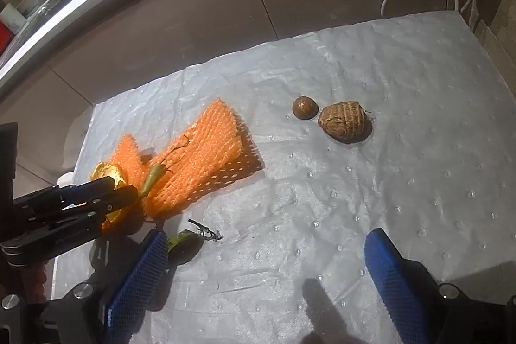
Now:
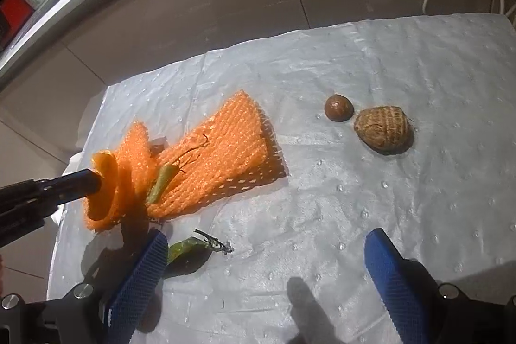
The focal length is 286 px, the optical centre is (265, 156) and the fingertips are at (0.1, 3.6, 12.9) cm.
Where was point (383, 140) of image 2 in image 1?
[343, 130]
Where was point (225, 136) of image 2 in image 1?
[206, 139]
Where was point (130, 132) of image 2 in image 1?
[121, 144]
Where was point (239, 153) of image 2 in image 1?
[218, 149]
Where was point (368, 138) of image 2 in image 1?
[331, 130]
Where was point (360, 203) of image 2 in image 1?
[329, 185]
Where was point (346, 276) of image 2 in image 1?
[322, 249]
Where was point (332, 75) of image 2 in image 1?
[298, 80]
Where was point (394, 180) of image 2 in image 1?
[357, 164]
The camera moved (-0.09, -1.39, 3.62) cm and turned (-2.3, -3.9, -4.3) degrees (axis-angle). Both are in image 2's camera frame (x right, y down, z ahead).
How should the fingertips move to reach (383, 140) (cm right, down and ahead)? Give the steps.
Same point in image 1: (343, 130)
Lens distortion: too large to triangulate
Depth: about 19.3 cm
Right of the camera: about 8.5 cm
Down from the camera: about -1.2 cm
From the fingertips = (right, down, depth) - fingertips = (8.5, -1.2, 19.3) - (0.1, 3.6, 12.9) = (8.4, -4.8, 6.4) cm
Between the fingers? no
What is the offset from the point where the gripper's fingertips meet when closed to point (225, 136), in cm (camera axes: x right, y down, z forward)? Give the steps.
Same point in image 1: (206, 139)
Lens distortion: too large to triangulate
Depth: about 23.9 cm
Right of the camera = (x - centre x) * depth / focal length = (225 - 265) * 23.9 / 286 = -3.3 cm
Down from the camera = (y - centre y) * depth / focal length = (136 - 156) * 23.9 / 286 = -1.7 cm
From the fingertips = (right, down, depth) - fingertips = (-3.3, -1.7, 23.9) - (0.1, 3.6, 12.9) = (-3.4, -5.3, 11.0) cm
Between the fingers? no
